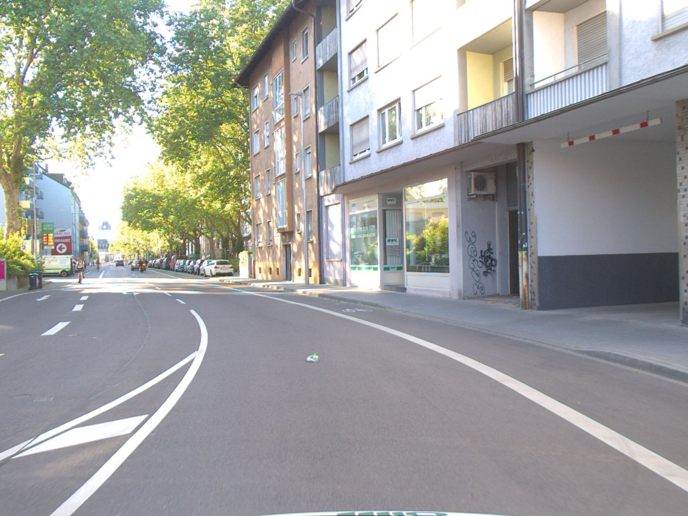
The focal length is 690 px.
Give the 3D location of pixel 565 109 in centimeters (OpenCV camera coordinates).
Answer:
(423, -270, 1319)

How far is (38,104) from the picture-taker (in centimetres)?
4336

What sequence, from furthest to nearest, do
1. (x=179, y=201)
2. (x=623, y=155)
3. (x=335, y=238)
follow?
(x=179, y=201) → (x=335, y=238) → (x=623, y=155)

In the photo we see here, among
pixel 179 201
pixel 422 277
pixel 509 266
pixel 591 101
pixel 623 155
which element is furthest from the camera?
pixel 179 201

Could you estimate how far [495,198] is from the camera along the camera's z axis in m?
19.8

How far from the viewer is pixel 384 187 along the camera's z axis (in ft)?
81.9

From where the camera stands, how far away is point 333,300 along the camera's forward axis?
2112 cm

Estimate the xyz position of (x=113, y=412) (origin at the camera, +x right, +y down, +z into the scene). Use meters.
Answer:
(-2.17, 1.39, 6.59)

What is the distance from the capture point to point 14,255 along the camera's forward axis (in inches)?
1676

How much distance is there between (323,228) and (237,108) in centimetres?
2752

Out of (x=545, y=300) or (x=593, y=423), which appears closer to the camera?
(x=593, y=423)

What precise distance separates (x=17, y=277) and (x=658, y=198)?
37362 mm

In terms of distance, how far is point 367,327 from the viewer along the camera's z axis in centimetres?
1347

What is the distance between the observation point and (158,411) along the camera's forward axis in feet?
21.5

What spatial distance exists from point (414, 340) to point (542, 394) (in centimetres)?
432

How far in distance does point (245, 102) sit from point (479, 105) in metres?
40.7

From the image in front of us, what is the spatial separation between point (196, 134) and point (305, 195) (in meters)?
22.4

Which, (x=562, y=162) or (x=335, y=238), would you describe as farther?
(x=335, y=238)

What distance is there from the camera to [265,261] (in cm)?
4364

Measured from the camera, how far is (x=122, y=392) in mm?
7571

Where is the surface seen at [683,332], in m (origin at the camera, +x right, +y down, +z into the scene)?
(5.25, 1.10, 10.66)

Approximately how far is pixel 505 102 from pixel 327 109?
48.9ft

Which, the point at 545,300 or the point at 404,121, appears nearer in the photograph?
the point at 545,300
